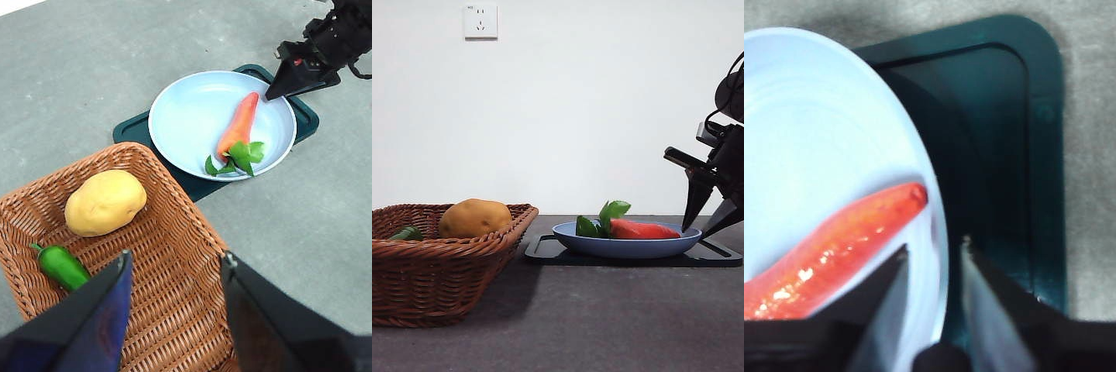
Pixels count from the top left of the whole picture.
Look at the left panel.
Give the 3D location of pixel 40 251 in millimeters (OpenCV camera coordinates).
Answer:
(-155, 69, 402)

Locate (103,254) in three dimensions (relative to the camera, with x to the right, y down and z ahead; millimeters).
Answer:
(-94, 79, 432)

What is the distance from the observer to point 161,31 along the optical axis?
68.7 centimetres

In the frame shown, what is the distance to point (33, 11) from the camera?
716mm

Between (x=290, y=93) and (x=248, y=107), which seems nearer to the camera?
(x=248, y=107)

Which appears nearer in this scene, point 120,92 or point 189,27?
point 120,92

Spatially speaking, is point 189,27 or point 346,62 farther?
point 189,27

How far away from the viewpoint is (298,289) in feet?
1.407

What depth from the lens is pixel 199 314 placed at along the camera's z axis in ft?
1.310

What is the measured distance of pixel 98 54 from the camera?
25.56 inches

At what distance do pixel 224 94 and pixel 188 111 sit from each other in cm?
6.6

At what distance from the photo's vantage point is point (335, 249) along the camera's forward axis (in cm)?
45.6

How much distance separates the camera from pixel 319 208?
1.600ft

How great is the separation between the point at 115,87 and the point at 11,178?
21.5cm

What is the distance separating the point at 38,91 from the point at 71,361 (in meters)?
0.592

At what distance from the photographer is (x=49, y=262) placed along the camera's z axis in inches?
15.53

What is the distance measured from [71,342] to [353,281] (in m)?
0.424

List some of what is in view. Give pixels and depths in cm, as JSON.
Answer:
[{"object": "dark tray", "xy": [305, 119], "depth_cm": 56.8}, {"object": "yellow-brown potato", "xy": [104, 203], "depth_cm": 40.3}, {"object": "wicker basket", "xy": [180, 261], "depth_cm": 43.3}, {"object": "carrot", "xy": [238, 126], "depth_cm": 51.1}, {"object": "small green pepper", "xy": [62, 265], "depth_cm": 39.1}, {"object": "light blue plate", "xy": [188, 119], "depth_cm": 56.0}]
